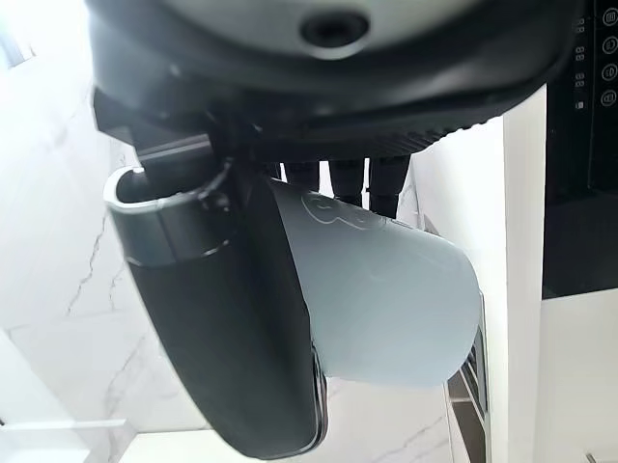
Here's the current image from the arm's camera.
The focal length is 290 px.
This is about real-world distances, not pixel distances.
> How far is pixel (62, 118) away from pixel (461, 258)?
Roughly 107.4 cm.
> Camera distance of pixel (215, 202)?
Roughly 6.3 cm.
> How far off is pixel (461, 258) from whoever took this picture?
Roughly 12.3 cm.
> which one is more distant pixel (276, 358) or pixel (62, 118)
Pixel (62, 118).
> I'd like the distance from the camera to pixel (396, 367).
Roughly 11.3 cm.
